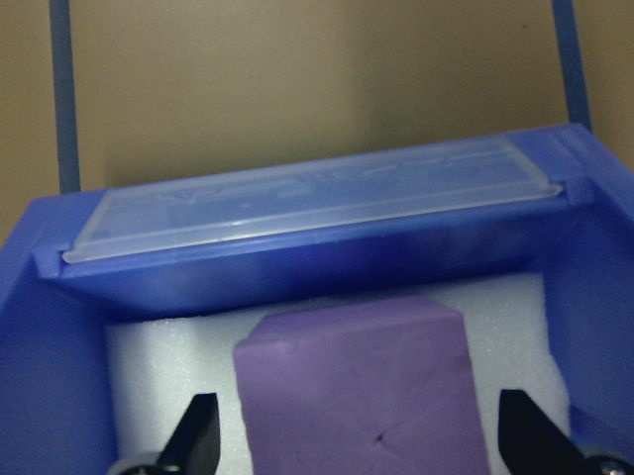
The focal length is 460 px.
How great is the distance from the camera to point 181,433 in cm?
11.8

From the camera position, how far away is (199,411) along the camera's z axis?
0.129 meters

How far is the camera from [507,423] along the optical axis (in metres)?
0.134

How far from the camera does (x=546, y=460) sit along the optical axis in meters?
0.111

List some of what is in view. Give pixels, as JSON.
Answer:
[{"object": "purple block", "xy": [362, 391]}]

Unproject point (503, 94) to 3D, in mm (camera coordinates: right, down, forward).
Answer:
(90, -71, 226)

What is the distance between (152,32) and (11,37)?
74 millimetres

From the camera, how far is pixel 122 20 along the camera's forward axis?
9.32 inches

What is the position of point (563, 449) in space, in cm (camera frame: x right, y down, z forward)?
(5.8, 5.0, 10.9)

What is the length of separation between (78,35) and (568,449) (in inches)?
10.76

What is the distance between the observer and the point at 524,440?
122mm

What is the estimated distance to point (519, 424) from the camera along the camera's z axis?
125 millimetres

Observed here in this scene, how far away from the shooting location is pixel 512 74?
0.227 meters
